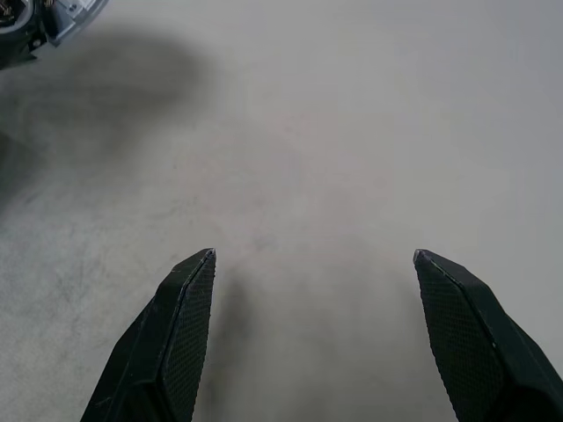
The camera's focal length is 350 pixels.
What's the depth of the point at [414, 272] in this frame?
A. 12.9cm
B. 6.8cm
-> A.
depth check: the point at [211, 100] vs the point at [153, 211], which is farther
A. the point at [211, 100]
B. the point at [153, 211]
-> A.
I need to know if the point at [44, 407] is closer than 20cm to the camera.
A. No
B. Yes
-> B.
How much distance lies between the point at [414, 272] and the point at [44, 407], point to point?
A. 8.0cm
B. 12.5cm
-> B.
Depth of the point at [324, 215] from the viewer?
A. 14.4cm
B. 23.8cm
-> A.
What distance is the point at [165, 386] from the camera at?
A. 6.2cm
B. 10.7cm
-> A.
